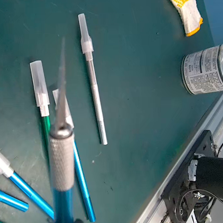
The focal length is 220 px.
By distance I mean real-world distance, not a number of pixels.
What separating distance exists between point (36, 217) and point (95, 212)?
0.079 meters

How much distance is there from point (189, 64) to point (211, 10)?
0.202 meters

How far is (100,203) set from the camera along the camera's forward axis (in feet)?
0.859

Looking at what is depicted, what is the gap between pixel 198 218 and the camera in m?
0.443

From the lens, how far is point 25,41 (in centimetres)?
18.9

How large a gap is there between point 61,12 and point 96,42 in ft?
0.185

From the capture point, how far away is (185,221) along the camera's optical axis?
38.1 centimetres

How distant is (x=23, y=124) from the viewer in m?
0.188

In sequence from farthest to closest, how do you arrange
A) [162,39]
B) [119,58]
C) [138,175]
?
[162,39]
[138,175]
[119,58]

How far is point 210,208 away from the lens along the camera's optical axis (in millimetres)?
461

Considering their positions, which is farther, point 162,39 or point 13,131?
point 162,39

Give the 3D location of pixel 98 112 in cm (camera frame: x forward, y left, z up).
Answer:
(25.8, 1.7, -0.1)

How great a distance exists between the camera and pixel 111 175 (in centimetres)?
27.9

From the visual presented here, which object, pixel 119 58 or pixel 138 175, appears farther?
pixel 138 175

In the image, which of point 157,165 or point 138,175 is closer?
point 138,175

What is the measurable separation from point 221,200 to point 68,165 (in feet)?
1.270

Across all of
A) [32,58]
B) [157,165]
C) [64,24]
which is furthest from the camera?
[157,165]

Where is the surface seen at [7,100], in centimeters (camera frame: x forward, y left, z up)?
(17.5, 9.0, 0.9)

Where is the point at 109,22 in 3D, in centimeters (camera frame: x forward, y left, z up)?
(28.2, 0.3, 10.6)

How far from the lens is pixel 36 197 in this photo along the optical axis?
19.3 centimetres

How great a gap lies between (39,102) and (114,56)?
0.423 ft

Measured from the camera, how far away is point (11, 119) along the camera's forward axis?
179 millimetres

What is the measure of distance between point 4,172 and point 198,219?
382 mm
